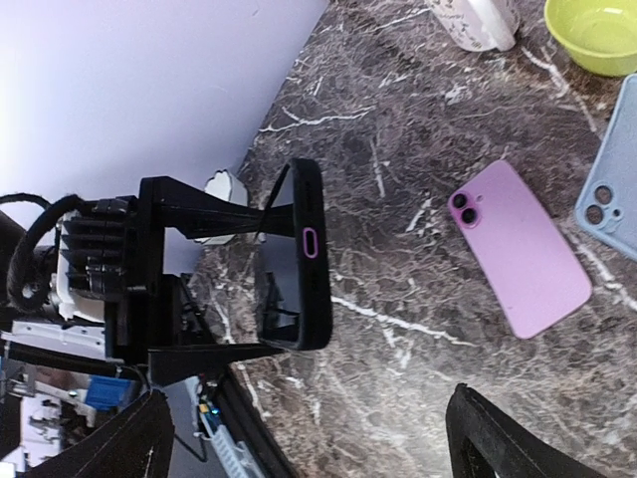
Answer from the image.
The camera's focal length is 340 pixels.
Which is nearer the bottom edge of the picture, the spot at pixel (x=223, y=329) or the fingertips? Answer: the fingertips
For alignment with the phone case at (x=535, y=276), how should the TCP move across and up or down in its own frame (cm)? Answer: 17.2 to the right / 3.3 down
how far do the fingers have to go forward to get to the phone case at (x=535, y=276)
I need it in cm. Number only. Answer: 12.5
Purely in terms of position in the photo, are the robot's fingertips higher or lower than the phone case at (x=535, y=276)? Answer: lower
